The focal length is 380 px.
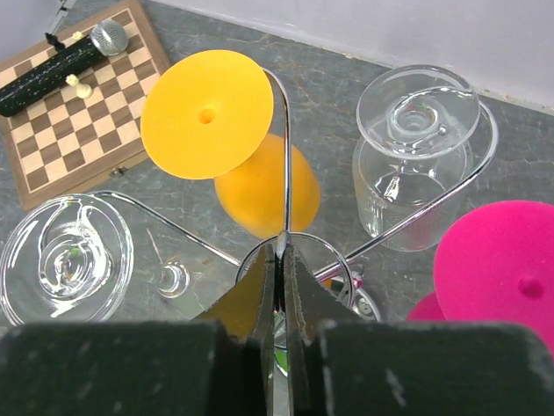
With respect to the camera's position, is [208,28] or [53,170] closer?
[53,170]

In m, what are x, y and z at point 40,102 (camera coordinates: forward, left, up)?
(0.612, 0.379, 0.169)

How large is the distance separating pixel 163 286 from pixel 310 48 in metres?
0.43

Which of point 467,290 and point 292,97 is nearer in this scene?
point 467,290

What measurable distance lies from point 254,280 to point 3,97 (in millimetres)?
659

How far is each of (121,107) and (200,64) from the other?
0.44 meters

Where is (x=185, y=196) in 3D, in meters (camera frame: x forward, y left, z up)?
(0.560, 0.134, 0.017)

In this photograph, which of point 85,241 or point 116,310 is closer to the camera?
point 116,310

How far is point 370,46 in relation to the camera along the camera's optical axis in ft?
1.89

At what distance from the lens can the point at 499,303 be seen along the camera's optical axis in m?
0.17

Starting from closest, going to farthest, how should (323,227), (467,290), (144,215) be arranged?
(467,290) < (323,227) < (144,215)

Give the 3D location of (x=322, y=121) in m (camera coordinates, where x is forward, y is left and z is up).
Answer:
(0.565, -0.069, 0.128)

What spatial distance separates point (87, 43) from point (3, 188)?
0.868 ft

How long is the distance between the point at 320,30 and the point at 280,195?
1.418 feet

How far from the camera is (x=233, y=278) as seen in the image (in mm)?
516

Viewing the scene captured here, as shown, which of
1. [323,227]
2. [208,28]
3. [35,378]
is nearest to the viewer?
[35,378]

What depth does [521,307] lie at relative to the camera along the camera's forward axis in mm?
163

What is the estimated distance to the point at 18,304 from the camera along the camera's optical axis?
0.54 meters

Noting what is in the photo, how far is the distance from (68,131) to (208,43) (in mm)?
265

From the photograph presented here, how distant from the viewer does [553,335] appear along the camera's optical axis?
0.16 m

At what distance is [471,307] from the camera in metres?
0.17

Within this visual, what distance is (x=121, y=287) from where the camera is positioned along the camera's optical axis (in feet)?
1.79

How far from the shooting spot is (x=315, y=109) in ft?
1.88
